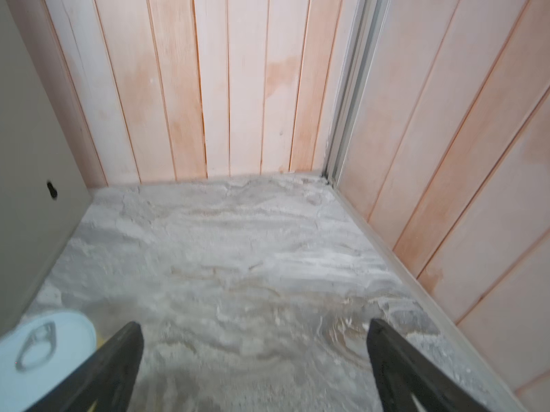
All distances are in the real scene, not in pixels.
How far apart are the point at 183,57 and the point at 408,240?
1.529ft

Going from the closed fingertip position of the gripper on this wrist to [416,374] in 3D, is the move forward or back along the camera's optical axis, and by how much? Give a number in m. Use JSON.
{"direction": "back", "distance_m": 0.021}

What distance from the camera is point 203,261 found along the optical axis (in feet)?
0.978

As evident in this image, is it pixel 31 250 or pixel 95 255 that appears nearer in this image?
pixel 31 250

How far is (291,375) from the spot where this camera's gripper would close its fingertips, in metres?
0.155

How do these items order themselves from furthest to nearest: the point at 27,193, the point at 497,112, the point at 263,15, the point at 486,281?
the point at 263,15
the point at 486,281
the point at 497,112
the point at 27,193

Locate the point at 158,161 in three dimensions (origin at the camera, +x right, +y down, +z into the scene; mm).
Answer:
(-238, -86, 445)

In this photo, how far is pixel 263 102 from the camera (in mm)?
447

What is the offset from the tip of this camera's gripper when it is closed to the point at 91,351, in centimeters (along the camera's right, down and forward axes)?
(-12.0, 4.8, 5.8)

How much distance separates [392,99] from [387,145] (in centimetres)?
6.9

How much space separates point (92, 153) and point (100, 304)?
0.298 m

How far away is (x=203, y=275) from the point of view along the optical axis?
282 mm

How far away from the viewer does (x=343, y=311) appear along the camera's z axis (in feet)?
0.883

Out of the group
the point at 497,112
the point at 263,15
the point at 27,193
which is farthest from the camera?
the point at 263,15

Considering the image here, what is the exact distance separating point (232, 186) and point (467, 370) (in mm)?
381

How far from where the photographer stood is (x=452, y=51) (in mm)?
304

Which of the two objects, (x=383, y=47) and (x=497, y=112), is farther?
(x=383, y=47)

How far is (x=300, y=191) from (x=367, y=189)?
0.133 metres

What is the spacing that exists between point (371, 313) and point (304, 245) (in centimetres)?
11.2

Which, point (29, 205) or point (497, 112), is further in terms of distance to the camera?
point (497, 112)

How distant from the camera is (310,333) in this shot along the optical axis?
24.5 centimetres

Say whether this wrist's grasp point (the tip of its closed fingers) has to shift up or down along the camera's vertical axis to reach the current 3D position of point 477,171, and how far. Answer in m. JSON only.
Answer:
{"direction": "up", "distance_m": 0.087}

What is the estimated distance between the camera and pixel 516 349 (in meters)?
0.275

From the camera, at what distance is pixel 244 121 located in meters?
0.455

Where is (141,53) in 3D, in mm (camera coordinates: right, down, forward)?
(-218, -234, 351)

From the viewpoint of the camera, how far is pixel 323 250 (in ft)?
1.110

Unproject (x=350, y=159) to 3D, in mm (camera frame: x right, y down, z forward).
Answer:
(158, -94, 508)
